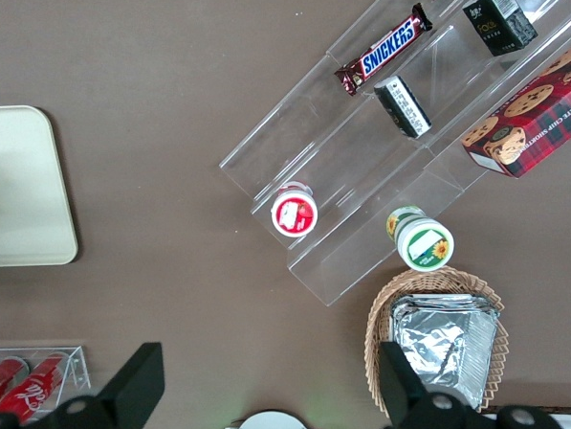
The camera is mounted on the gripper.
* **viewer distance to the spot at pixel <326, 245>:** 22.0 inches
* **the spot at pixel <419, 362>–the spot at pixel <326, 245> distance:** 9.9 inches
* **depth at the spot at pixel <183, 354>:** 26.6 inches
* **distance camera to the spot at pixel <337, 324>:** 25.6 inches
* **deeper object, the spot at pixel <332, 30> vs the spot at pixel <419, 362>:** The spot at pixel <419, 362>
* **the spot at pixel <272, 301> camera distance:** 25.2 inches
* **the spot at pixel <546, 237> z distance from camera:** 23.3 inches
